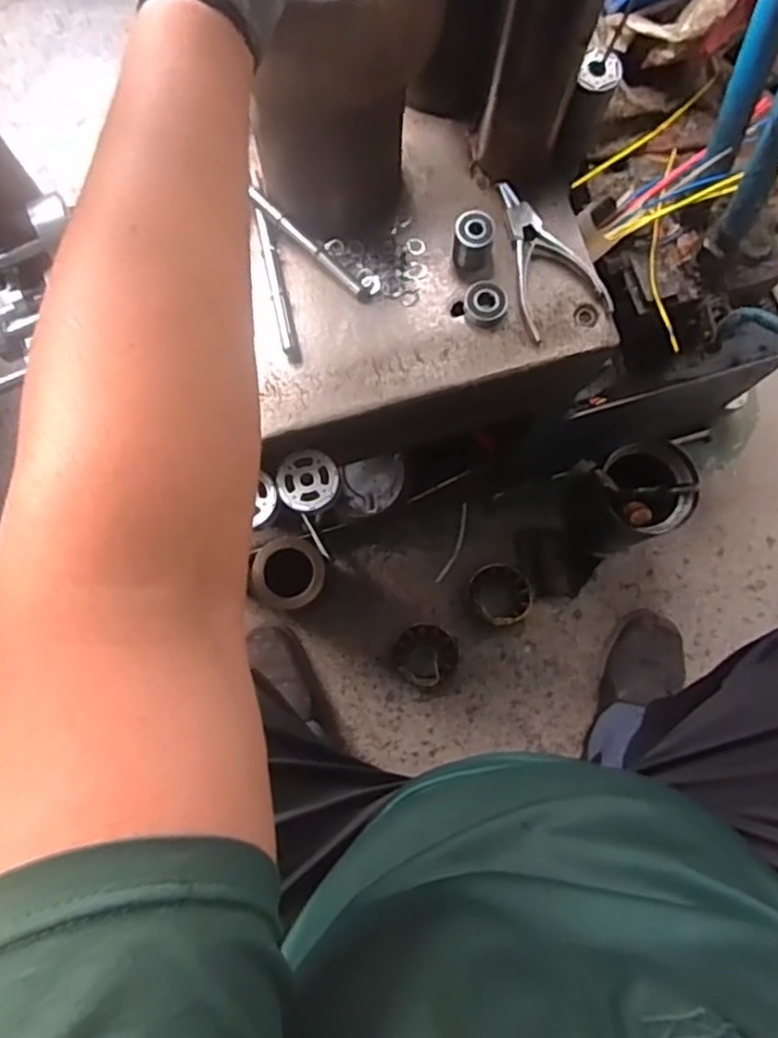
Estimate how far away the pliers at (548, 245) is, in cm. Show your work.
Opposite edges: (497, 184), (611, 313)
Real size across the view ≈ 14.1 cm
Apparent size = sqrt((611 - 497)^2 + (313 - 184)^2) = 172 px
Focal length ≈ 660 px
Depth = focal length * real size / apparent size = 660 * 14.1 / 172 = 54.1 cm
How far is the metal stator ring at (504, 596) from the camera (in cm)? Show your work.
Opposite edges: (468, 596), (533, 596)
Real size across the view ≈ 8.9 cm
Apparent size = 533 - 468 = 65 px
Depth = focal length * real size / apparent size = 660 * 8.9 / 65 = 90.4 cm
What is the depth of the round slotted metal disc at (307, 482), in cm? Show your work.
Opposite edges: (276, 482), (340, 482)
Real size across the view ≈ 5.4 cm
Apparent size = 340 - 276 = 64 px
Depth = focal length * real size / apparent size = 660 * 5.4 / 64 = 55.7 cm
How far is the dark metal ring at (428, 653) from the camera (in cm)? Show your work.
Opposite edges: (390, 657), (458, 657)
Real size across the view ≈ 9.4 cm
Apparent size = 458 - 390 = 68 px
Depth = focal length * real size / apparent size = 660 * 9.4 / 68 = 91.2 cm
